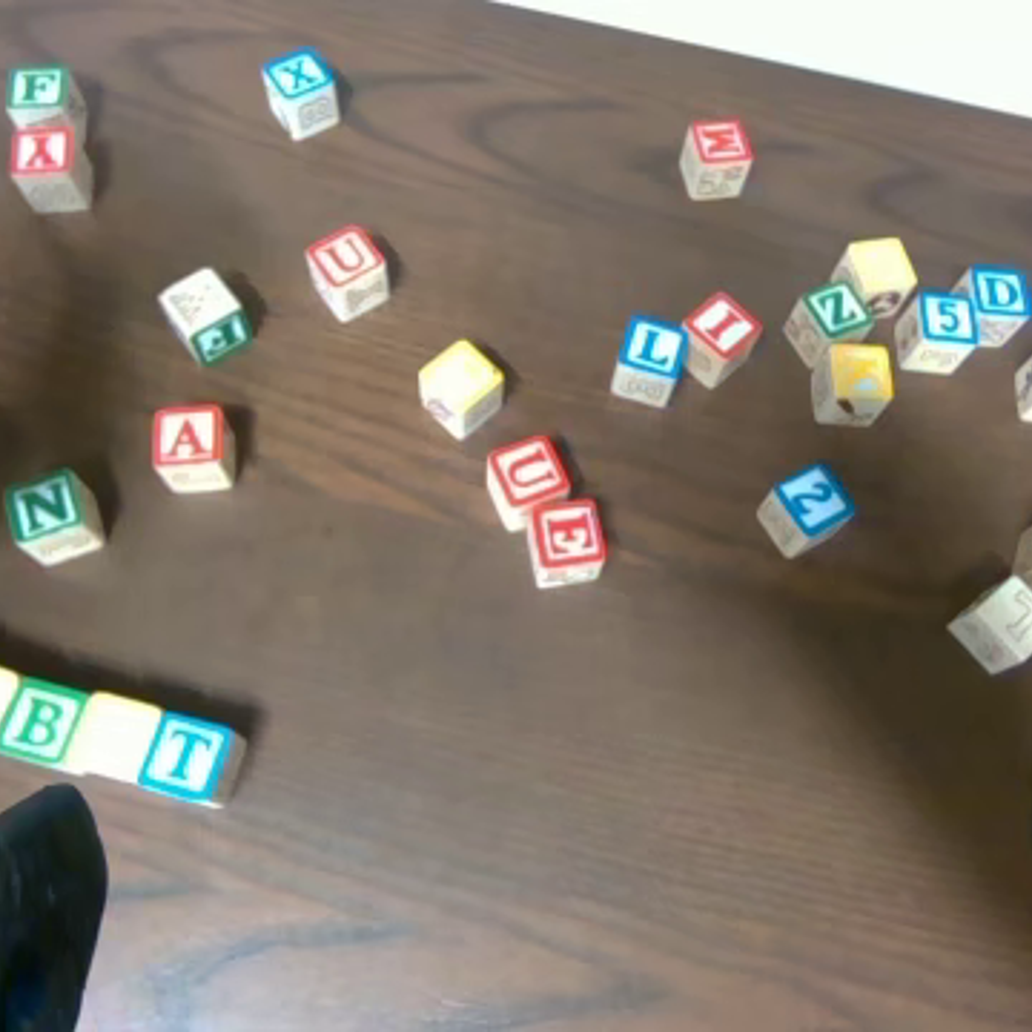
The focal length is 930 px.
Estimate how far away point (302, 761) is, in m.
0.404
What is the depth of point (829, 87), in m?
0.581
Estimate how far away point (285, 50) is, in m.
0.558
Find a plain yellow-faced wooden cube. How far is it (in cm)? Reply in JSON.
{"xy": [462, 382], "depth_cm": 44.5}
